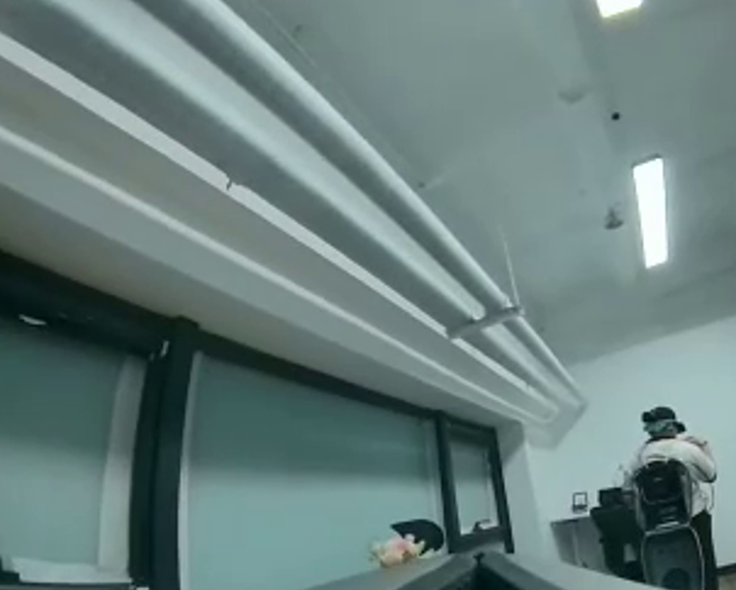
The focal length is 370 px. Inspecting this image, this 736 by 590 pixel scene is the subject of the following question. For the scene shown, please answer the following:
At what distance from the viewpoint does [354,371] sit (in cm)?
174.1

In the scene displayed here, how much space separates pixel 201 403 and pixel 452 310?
113.0 cm

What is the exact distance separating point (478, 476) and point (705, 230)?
10.756ft

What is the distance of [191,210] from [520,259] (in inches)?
109.81

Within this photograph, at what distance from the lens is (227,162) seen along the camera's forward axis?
1.036 metres

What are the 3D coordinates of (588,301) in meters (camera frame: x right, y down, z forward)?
(2.483, -0.022, 3.728)

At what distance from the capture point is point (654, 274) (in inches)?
129.29

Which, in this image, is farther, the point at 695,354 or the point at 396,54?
the point at 695,354

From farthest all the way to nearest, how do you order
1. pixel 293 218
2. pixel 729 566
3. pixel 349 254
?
pixel 729 566
pixel 349 254
pixel 293 218

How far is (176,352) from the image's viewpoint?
1.239 m

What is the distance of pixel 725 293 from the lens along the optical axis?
105.83 inches

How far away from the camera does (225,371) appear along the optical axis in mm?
1457

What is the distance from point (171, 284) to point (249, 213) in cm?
32.3

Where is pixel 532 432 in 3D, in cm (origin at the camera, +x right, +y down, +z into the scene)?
(143.0, 120.3, 285.6)

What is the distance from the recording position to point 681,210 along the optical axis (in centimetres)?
257.5

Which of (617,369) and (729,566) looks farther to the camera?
(617,369)

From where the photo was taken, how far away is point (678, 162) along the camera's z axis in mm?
2224

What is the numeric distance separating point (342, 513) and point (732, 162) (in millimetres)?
3785

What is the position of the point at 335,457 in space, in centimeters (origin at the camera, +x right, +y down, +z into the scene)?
(-18.1, 74.6, 164.7)

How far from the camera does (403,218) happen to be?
1225 mm

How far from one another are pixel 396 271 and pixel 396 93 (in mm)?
1248

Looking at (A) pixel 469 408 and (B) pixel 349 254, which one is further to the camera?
(A) pixel 469 408

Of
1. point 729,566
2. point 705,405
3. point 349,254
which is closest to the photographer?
point 349,254
